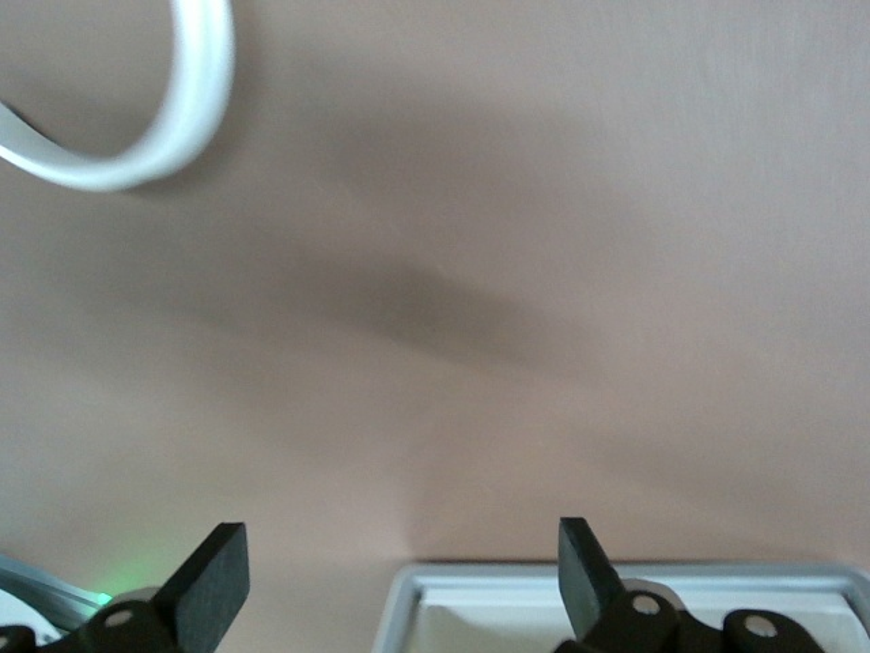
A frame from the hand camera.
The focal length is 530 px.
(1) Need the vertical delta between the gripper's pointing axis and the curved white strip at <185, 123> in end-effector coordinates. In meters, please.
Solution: Up by 0.153 metres.
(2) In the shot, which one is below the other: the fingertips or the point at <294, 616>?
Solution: The point at <294, 616>.
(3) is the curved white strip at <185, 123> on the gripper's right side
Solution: Nope.
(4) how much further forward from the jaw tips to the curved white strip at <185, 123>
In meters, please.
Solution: About 0.094 metres.
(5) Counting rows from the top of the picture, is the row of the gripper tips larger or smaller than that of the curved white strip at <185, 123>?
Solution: Larger.
